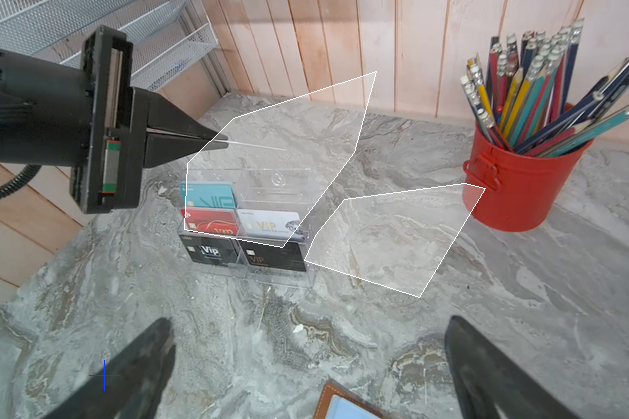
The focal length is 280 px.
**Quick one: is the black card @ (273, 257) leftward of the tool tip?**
yes

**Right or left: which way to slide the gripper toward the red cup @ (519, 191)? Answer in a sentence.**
To bring the tool in line with the red cup @ (519, 191), nudge it right.

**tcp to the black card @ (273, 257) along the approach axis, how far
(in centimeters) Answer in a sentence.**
Looking down the gripper's axis, the fingertips are behind the black card @ (273, 257) by 21.9 centimeters.

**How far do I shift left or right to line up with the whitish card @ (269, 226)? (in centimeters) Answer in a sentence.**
For the fingers to line up with the whitish card @ (269, 226), the hand should shift 4.6 centimeters left.

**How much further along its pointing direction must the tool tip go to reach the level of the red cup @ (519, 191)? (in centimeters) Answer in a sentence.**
The fingertips would draw level with the red cup @ (519, 191) after a forward move of 18.3 centimeters.

